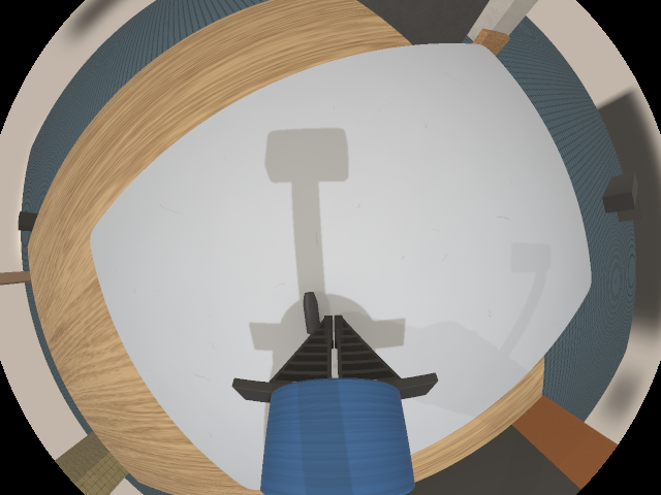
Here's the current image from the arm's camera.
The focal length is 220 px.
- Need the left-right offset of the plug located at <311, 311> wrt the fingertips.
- 1.5 cm left to line up with the plug located at <311, 311>.
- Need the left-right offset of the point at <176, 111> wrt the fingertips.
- 16.0 cm left to line up with the point at <176, 111>.
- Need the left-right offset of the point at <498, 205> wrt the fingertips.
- 15.2 cm right to line up with the point at <498, 205>.
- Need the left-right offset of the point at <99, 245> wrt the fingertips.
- 27.2 cm left to line up with the point at <99, 245>.
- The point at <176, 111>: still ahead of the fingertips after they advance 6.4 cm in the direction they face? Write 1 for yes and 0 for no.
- 1
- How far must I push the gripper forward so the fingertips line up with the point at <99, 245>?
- Roughly 3.5 cm.
